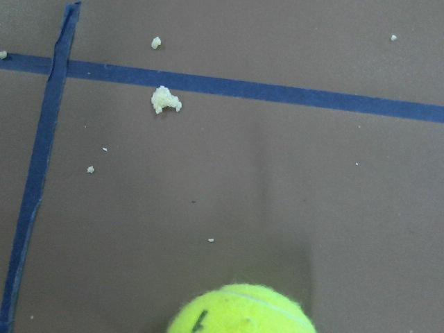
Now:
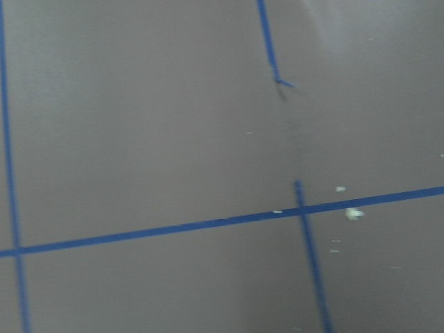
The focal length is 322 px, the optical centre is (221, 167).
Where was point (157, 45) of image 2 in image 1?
out of view
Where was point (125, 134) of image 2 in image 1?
out of view
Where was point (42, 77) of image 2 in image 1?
out of view
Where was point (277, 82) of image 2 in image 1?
out of view
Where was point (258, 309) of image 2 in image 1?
out of view
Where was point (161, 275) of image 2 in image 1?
out of view
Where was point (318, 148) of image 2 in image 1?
out of view
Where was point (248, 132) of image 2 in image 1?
out of view
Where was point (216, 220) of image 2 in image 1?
out of view
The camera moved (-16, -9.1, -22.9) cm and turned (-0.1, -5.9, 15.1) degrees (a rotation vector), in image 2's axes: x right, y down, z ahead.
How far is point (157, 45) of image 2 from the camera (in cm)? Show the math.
Match in image 1: out of view, so can't triangulate
Depth ≈ 46.1 cm
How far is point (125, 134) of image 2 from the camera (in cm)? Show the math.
Match in image 1: out of view, so can't triangulate
Depth ≈ 45.2 cm
